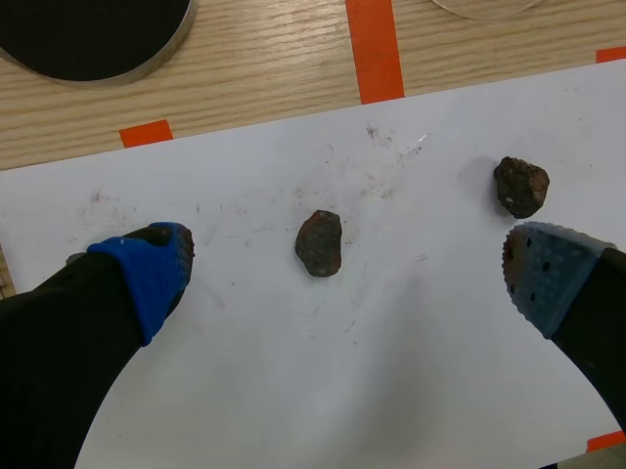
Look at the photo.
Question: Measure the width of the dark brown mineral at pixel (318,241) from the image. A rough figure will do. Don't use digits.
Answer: two centimetres

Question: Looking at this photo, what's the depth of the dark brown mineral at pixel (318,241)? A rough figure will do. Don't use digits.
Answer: sixteen centimetres

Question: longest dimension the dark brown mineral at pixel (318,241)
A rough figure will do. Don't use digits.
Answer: three centimetres

